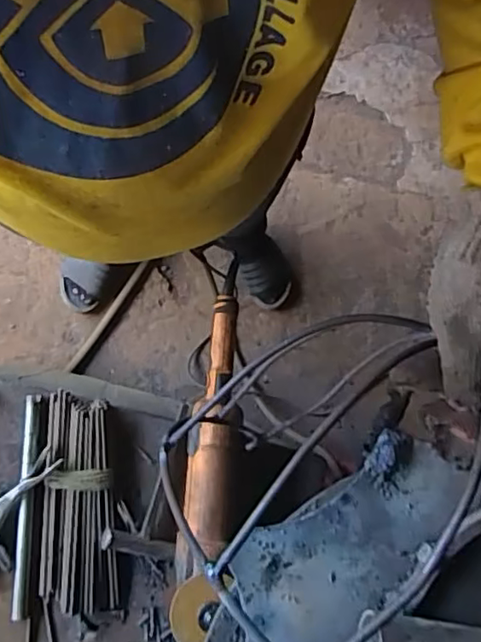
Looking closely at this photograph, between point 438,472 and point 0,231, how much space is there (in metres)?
1.03

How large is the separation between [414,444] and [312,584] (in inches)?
4.79

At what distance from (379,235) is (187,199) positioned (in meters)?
1.12

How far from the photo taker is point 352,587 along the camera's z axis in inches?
17.66

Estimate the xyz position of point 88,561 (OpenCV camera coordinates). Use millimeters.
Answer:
(-180, 273, 708)

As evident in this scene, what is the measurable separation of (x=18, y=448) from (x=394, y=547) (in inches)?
18.14

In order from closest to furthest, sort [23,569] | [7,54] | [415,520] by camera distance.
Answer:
[7,54], [415,520], [23,569]

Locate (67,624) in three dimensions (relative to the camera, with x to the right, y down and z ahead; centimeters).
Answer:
(-20.3, 34.3, 71.2)

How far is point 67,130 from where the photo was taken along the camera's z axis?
0.822ft

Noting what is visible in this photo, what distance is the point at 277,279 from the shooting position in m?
1.28

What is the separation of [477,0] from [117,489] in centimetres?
62.3

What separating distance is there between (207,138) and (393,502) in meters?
0.31

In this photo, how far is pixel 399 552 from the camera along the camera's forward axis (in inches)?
17.81

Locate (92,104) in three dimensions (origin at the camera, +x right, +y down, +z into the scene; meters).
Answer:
(-0.066, -0.097, 0.242)

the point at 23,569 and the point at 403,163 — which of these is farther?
the point at 403,163

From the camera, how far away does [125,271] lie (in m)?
1.24

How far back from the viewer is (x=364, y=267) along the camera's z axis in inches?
53.06

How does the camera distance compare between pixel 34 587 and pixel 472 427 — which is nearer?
pixel 472 427

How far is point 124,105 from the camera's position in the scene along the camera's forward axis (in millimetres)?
244

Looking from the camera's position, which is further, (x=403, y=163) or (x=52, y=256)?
(x=403, y=163)

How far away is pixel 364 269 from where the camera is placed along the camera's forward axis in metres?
1.35

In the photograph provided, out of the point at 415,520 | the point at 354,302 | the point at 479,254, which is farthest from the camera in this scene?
the point at 354,302

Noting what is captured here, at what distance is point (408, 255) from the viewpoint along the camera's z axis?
1355 millimetres
